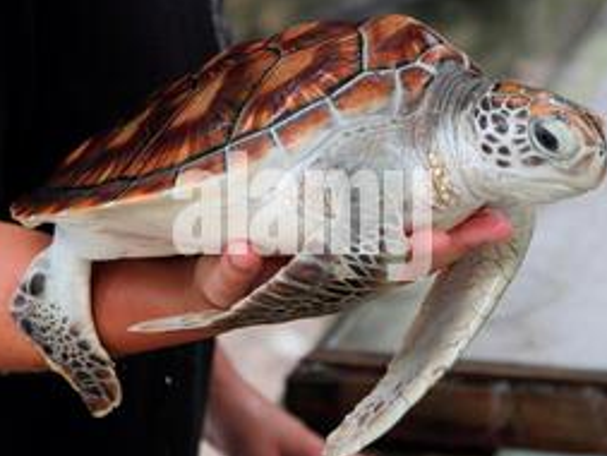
**Question:** Compute the real length of the turtle @ <298, 140>. (in feet) Return JSON.
**Answer:** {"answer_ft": 1.1}

**Question:** Could you tell me whether the turtle @ <298, 140> would fit into a gap 1.7 feet wide? Return JSON.
**Answer:** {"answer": true}

**Question:** what depth is the turtle @ <298, 140> at
(in feet) Return JSON.
**Answer:** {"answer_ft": 4.2}

